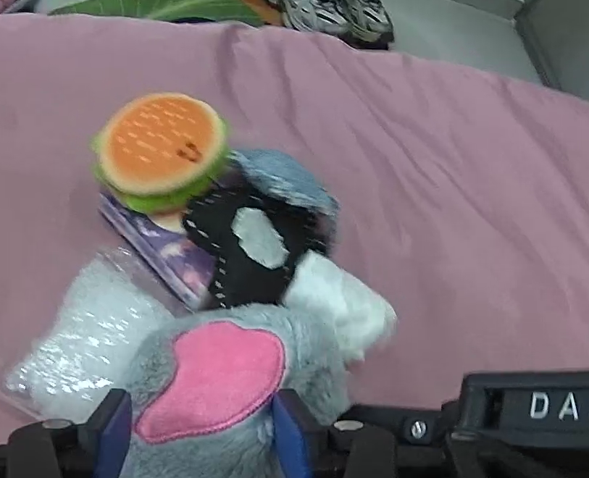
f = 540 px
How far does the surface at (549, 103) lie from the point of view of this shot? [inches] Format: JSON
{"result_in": 14.7}

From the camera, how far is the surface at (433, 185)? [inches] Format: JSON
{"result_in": 11.8}

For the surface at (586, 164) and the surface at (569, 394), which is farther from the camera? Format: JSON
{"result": "surface at (586, 164)"}

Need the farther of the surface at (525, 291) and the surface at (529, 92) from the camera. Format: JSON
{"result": "surface at (529, 92)"}

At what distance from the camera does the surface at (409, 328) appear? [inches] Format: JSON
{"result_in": 9.9}

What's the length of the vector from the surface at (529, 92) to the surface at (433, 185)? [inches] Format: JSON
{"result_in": 5.9}

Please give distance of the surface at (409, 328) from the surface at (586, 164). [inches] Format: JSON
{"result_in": 8.4}

